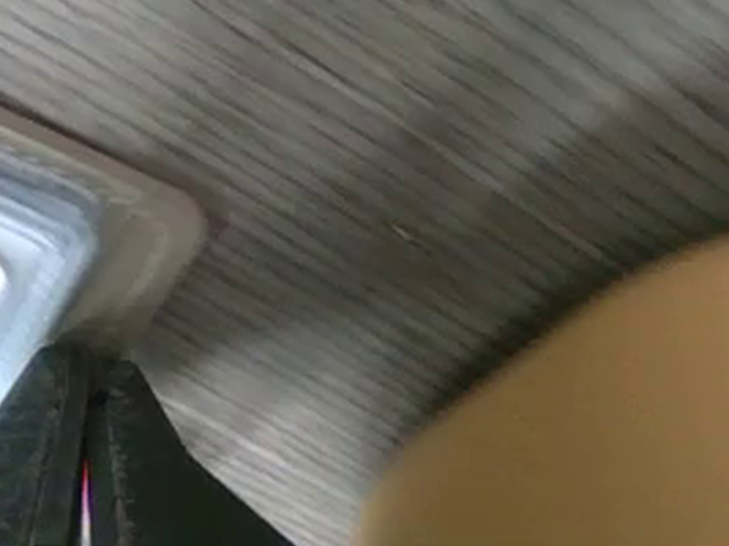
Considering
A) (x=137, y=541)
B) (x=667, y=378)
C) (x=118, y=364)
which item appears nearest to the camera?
(x=137, y=541)

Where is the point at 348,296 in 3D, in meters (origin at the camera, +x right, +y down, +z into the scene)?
(-0.002, 0.003, 0.140)

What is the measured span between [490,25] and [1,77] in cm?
5.0

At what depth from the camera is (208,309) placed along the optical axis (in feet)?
0.467

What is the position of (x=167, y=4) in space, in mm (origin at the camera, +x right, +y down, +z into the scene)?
(-19, -26, 114)

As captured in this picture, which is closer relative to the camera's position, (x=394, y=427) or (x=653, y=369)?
(x=653, y=369)

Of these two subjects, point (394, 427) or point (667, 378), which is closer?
point (667, 378)

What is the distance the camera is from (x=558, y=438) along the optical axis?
0.395ft

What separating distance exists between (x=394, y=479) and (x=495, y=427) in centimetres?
1.9

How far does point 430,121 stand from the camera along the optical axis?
4.83 inches

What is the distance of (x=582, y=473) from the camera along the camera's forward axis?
11.4 centimetres

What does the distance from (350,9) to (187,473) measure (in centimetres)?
4.6

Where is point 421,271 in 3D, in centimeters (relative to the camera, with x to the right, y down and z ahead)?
(0.6, 0.0, 13.7)

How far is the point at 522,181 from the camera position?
0.128 meters

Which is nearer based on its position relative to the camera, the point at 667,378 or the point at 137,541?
the point at 137,541

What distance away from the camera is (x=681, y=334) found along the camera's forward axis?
11.7 cm

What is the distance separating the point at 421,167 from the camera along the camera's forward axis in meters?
0.127

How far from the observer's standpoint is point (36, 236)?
0.131 meters

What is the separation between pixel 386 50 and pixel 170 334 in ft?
0.158

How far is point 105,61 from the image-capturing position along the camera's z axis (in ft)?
0.388

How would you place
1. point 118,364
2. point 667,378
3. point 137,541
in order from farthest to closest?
point 118,364 → point 667,378 → point 137,541

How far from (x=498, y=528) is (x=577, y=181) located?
0.036 m
